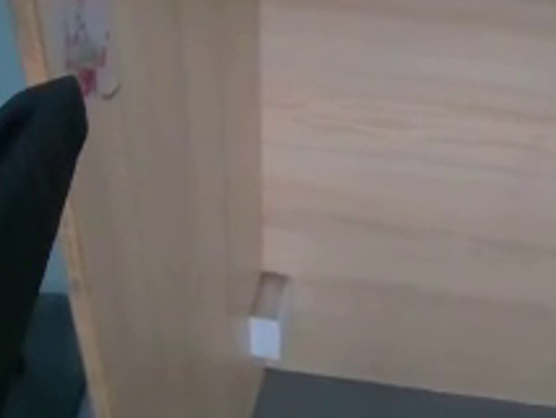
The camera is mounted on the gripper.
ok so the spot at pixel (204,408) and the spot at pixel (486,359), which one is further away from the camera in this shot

spot at pixel (486,359)

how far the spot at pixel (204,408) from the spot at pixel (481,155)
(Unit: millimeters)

389

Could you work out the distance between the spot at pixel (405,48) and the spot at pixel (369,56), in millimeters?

37

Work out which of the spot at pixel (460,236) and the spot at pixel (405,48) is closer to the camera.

spot at pixel (405,48)

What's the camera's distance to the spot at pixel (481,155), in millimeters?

888

